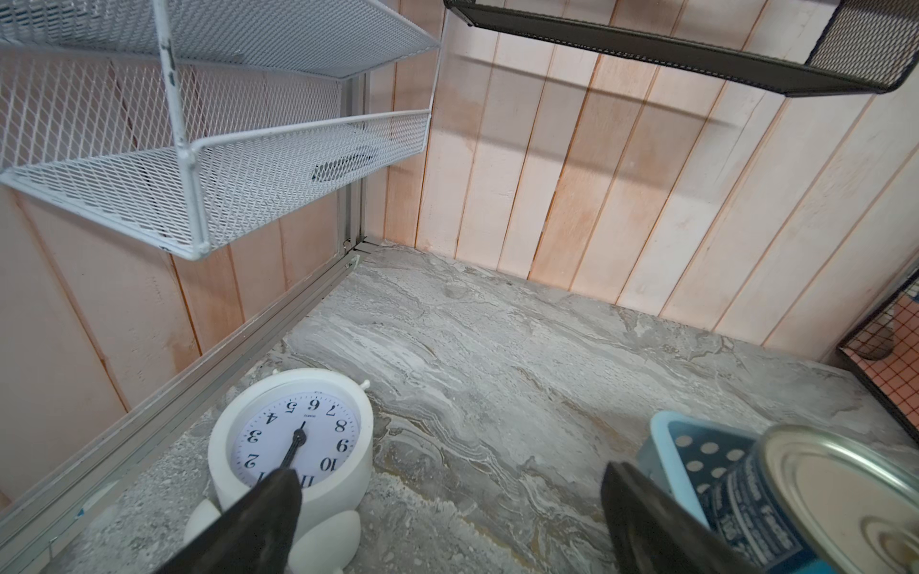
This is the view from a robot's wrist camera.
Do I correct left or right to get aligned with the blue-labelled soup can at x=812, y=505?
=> Right for the blue-labelled soup can at x=812, y=505.
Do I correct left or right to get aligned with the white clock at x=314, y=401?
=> Left for the white clock at x=314, y=401.
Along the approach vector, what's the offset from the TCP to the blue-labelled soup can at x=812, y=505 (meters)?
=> Still 0.012m.
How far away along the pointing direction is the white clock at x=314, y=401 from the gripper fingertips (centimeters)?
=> Looks like 9.5cm.
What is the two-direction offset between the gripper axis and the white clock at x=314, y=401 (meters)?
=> It's 0.090m left and 0.067m down in the gripper's frame.
